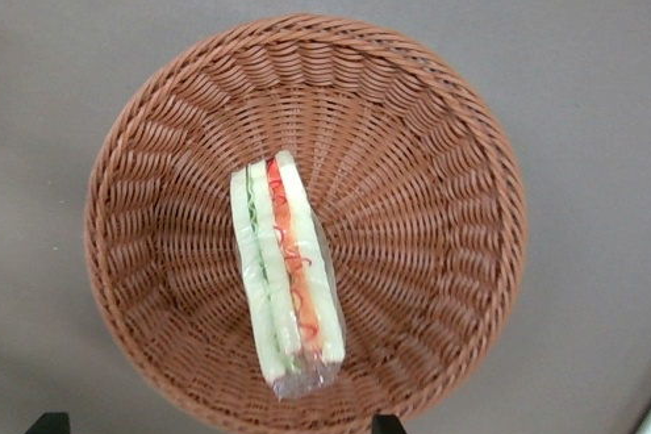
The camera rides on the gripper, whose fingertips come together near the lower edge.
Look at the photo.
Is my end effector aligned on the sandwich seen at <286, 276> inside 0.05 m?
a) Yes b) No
a) Yes
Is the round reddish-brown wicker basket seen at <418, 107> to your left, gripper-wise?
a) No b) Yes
a) No
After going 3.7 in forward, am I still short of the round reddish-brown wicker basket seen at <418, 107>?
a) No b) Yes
b) Yes
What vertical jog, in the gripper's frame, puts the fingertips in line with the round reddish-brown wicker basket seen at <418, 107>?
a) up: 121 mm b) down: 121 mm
a) up: 121 mm
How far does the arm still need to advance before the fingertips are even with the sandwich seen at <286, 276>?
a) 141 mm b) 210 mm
a) 141 mm
